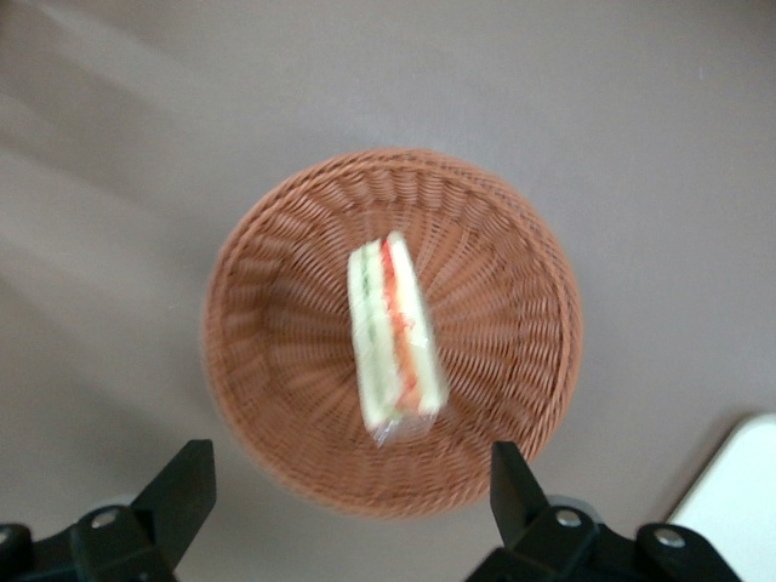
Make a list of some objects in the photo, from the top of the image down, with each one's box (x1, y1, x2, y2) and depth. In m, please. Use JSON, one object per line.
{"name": "brown wicker basket", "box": [204, 149, 582, 517], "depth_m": 0.397}
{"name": "wrapped sandwich", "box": [348, 233, 447, 445], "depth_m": 0.299}
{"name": "white rectangular object", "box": [669, 415, 776, 582], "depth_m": 0.435}

